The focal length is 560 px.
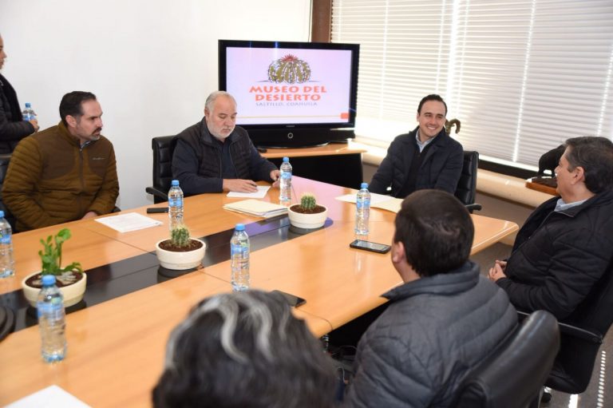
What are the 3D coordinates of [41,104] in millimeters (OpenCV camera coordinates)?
(-1974, -744, 4188)

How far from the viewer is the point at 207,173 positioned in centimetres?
358

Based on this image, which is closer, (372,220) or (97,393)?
(97,393)

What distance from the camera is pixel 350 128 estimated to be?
5172mm

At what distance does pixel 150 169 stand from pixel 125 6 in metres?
1.35

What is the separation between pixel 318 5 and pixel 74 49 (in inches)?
102

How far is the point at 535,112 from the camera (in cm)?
443

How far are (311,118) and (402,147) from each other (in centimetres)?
136

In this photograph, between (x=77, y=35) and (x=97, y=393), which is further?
(x=77, y=35)

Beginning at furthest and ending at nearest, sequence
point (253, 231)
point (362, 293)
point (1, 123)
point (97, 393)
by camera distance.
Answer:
point (1, 123) > point (253, 231) > point (362, 293) > point (97, 393)

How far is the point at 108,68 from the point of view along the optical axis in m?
4.48

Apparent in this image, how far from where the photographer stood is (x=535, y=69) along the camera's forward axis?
4363mm

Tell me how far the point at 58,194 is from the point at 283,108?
2.27m

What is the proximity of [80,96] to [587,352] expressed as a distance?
2790 mm

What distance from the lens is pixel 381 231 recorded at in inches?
109

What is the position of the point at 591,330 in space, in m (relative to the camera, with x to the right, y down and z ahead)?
(1.04, 0.46, 2.05)

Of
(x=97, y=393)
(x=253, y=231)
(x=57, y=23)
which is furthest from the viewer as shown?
(x=57, y=23)

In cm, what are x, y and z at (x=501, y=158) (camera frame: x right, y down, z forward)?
(165, -39, 476)

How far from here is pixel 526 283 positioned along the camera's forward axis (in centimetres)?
232

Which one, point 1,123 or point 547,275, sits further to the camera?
point 1,123

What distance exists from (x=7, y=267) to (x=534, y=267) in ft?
6.73

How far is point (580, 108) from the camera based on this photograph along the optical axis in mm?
4160

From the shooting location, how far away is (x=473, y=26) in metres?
4.71
